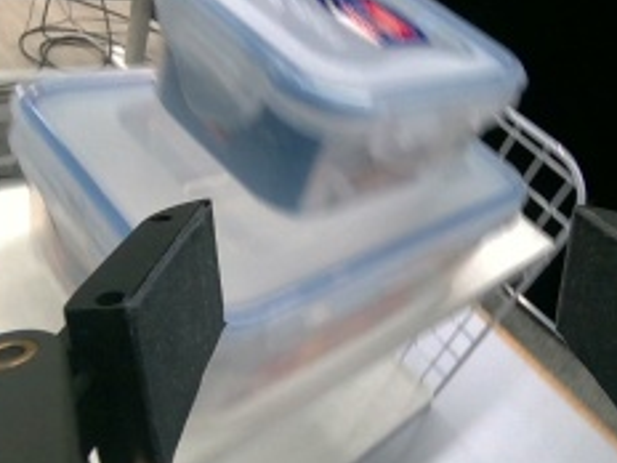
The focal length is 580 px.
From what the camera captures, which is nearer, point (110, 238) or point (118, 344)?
point (118, 344)

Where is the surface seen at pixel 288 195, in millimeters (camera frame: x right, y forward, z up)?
(-6, 177, 11)

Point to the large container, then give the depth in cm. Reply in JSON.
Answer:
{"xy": [123, 192], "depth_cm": 18.1}

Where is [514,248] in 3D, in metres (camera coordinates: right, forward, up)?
(0.129, 0.353, -0.011)

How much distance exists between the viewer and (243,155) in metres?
0.182

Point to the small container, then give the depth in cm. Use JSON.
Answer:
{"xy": [323, 73], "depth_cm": 16.1}

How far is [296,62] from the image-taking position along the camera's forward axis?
162mm

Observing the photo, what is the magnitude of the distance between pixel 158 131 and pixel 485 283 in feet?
0.646

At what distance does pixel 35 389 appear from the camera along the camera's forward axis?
6.6 centimetres

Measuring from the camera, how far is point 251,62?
16.5cm

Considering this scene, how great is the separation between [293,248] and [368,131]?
4.4 cm

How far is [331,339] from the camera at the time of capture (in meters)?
0.225

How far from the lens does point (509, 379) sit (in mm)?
560

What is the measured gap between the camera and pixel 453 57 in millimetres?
206

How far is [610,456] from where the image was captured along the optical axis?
1.721 ft

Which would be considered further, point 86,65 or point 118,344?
point 86,65

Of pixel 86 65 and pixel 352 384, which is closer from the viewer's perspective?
pixel 352 384

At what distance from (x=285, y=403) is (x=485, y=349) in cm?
40.9
